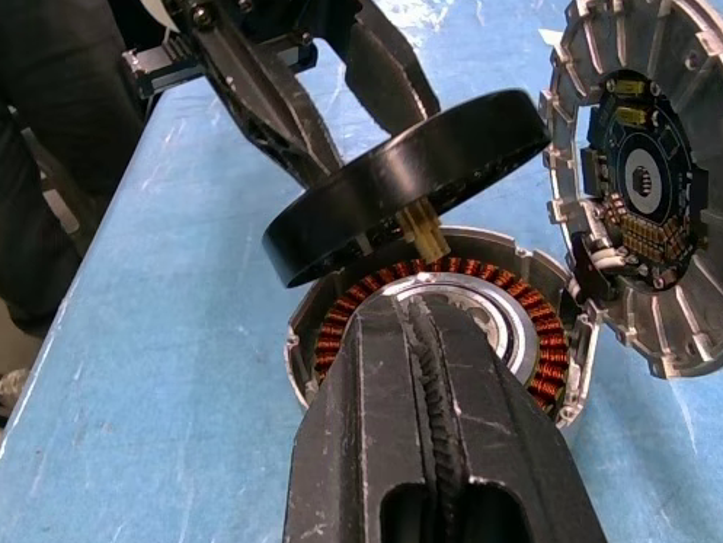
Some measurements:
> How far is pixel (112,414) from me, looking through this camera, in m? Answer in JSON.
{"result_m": 0.214}
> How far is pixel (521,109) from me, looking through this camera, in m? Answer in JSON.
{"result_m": 0.121}
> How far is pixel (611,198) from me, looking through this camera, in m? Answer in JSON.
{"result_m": 0.158}
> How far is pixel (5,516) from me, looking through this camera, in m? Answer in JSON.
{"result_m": 0.190}
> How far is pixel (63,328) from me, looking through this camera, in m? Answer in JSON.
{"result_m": 0.251}
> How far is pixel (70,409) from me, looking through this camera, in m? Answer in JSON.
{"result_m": 0.217}
